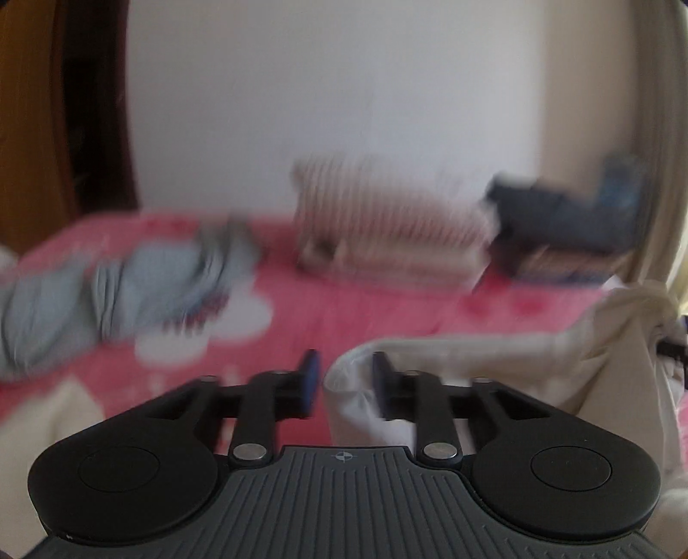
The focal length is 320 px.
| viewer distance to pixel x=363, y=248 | 45 cm |
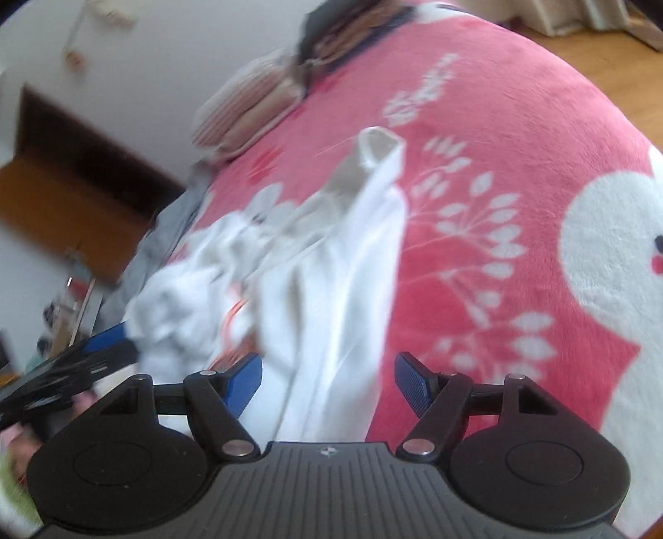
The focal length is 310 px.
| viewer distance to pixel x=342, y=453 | 6 cm |
